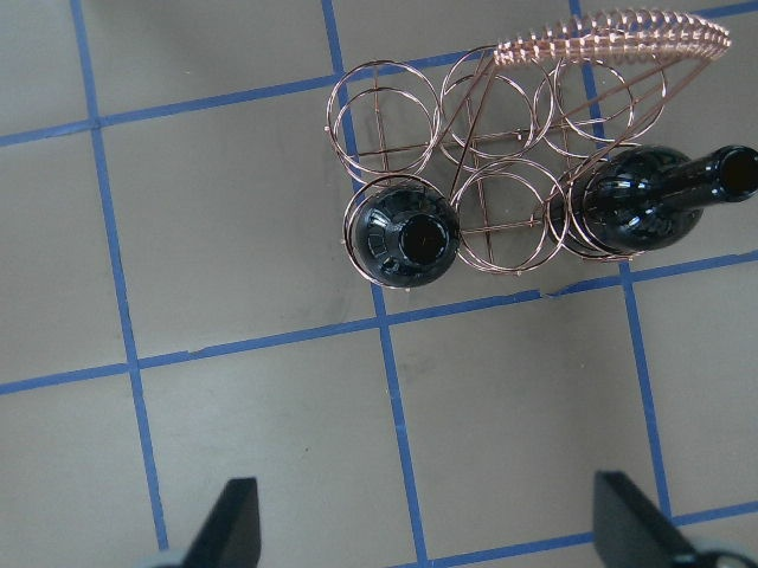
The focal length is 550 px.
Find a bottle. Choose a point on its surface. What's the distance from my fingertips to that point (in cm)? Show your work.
Where the fingertips would meet: pixel (421, 482), depth ~ 16.0 cm
Bottle: pixel (406, 224), depth ~ 27.5 cm
Ahead = object depth - fingertip depth = 27.5 - 16.0 = 11.5 cm
Right of the fingertips ~ 0.1 cm
Down from the fingertips ~ -8.8 cm
Distance = sqrt(ahead**2 + right**2 + down**2) = sqrt(11.5**2 + 0.1**2 + (-8.8)**2) = 14.5 cm
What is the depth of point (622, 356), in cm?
52.8
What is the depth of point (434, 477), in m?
0.53
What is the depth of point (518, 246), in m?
0.53
